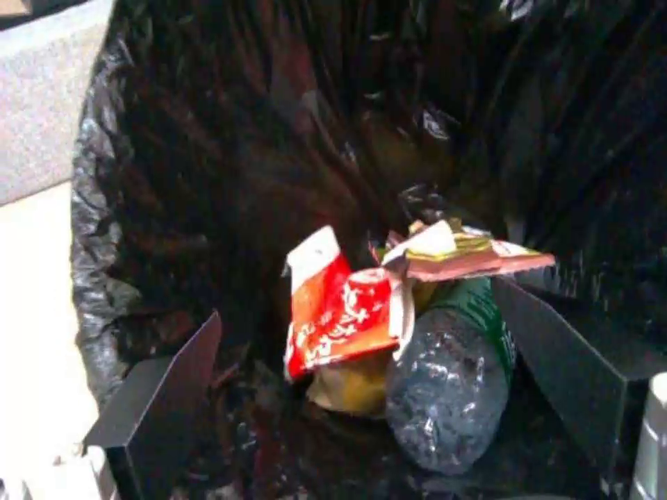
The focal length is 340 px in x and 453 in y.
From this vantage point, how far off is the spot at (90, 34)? about 50.0 cm
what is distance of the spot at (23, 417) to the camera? about 38.7 cm
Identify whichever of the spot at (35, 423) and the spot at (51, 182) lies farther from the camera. the spot at (51, 182)
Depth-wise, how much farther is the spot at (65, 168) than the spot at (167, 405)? about 46.9 cm
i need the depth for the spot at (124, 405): about 8.9 cm
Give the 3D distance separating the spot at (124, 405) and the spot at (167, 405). about 1.1 cm
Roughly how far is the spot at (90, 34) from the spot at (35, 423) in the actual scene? about 40.3 cm
